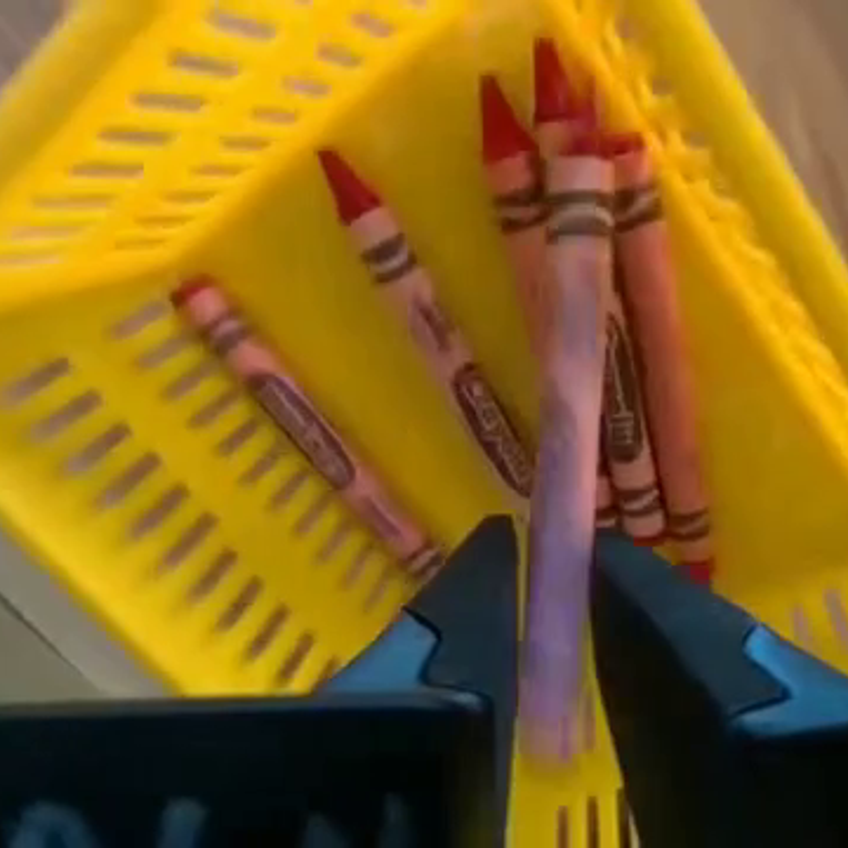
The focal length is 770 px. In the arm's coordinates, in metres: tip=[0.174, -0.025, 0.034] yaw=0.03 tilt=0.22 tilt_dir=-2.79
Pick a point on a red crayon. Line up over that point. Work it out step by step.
Red crayon: pixel (208, 309)
Going straight down, the gripper lands at: (571, 554)
Gap right in the image: about -0.072 m
Gap up in the image: about 0.023 m
Image right, in the arm's axes = (cos(yaw), sin(yaw)) = (cos(0.03), sin(0.03)) = (1.000, 0.030)
Image up, in the arm's axes = (-sin(yaw), cos(yaw)) = (-0.030, 1.000)
Move = gap right * image right + gap up * image up = -0.072 * (1.000, 0.030) + 0.023 * (-0.030, 1.000) = (-0.073, 0.021) m
Goal = tip + move = (0.174, -0.025) + (-0.073, 0.021) = (0.101, -0.004) m
Distance to move = sqrt((-0.073)^2 + 0.021^2) = 0.076 m
Lined up already (within 0.02 m)? 0.076 >= 0.02, so no
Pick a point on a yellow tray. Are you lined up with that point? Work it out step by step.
Yellow tray: pixel (130, 180)
Going straight down, the gripper lands at: (571, 554)
Gap right in the image: about -0.064 m
Gap up in the image: about 0.050 m
Image right, in the arm's axes = (cos(yaw), sin(yaw)) = (cos(0.03), sin(0.03)) = (1.000, 0.030)
Image up, in the arm's axes = (-sin(yaw), cos(yaw)) = (-0.030, 1.000)
Move = gap right * image right + gap up * image up = -0.064 * (1.000, 0.030) + 0.050 * (-0.030, 1.000) = (-0.066, 0.048) m
Goal = tip + move = (0.174, -0.025) + (-0.066, 0.048) = (0.108, 0.023) m
Distance to move = sqrt((-0.066)^2 + 0.048^2) = 0.082 m
Lined up (within 0.02 m)? 0.082 >= 0.02, so no
